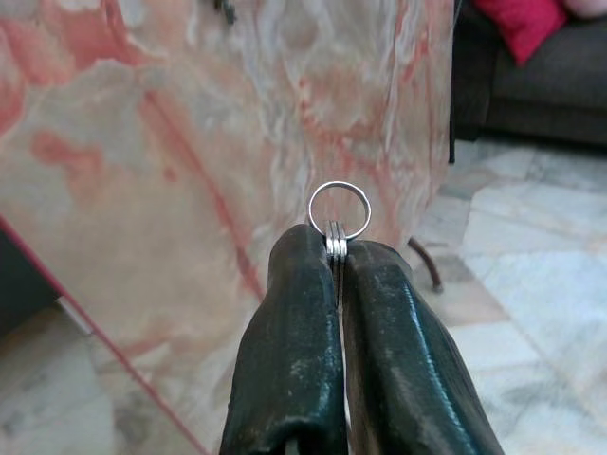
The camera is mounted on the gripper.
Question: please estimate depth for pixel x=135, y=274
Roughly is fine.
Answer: 0.29 meters

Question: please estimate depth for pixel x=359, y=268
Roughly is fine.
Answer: 0.08 meters

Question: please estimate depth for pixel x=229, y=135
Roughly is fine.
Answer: 0.34 meters

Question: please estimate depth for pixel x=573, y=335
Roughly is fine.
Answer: 0.89 meters

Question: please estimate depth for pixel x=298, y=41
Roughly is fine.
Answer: 0.39 meters

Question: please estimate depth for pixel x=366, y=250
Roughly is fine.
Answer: 0.09 meters

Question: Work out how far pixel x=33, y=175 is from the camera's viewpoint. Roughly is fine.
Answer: 0.22 meters

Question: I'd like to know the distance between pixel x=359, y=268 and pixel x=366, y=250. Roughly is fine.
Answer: 0.01 meters

